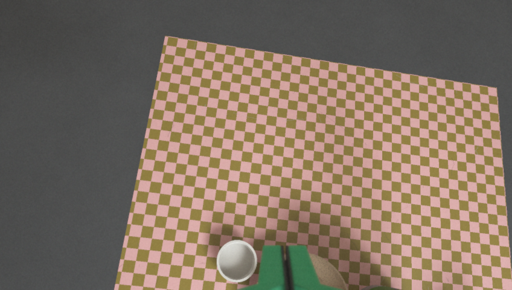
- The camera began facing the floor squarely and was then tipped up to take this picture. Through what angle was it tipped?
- approx. 17 degrees
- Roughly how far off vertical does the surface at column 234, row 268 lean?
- approx. 90 degrees
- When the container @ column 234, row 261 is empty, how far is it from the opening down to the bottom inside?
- approx. 1.4 centimetres
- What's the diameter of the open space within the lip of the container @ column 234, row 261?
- approx. 3.5 centimetres
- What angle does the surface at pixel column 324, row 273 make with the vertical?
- approx. 49 degrees
